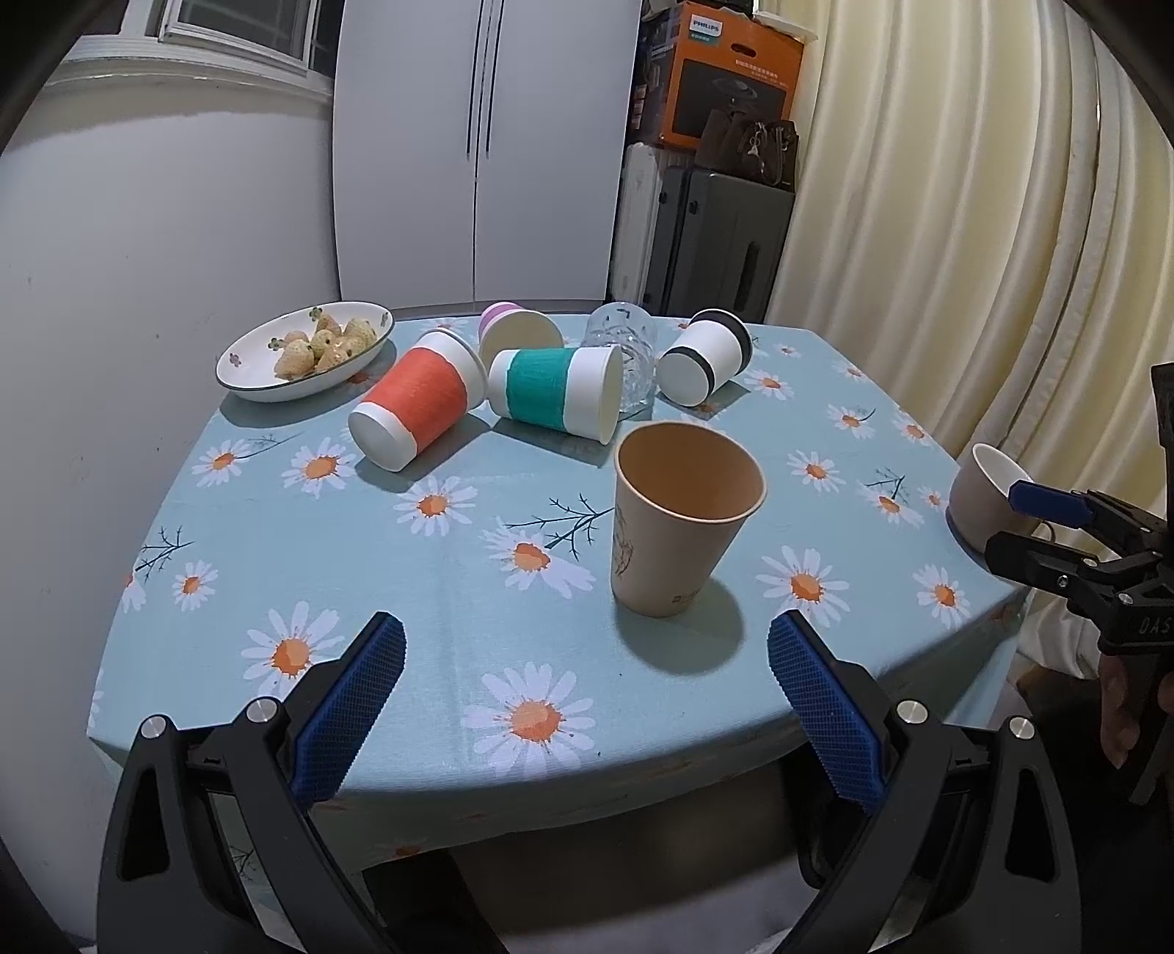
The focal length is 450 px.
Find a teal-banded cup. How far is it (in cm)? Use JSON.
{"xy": [560, 389], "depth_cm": 31.3}
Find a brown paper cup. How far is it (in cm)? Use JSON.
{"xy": [687, 485], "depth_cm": 24.0}
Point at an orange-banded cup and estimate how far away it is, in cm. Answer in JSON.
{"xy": [434, 385], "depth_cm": 29.3}
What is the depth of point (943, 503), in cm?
35.0
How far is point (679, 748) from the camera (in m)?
0.19
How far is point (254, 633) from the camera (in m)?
0.20
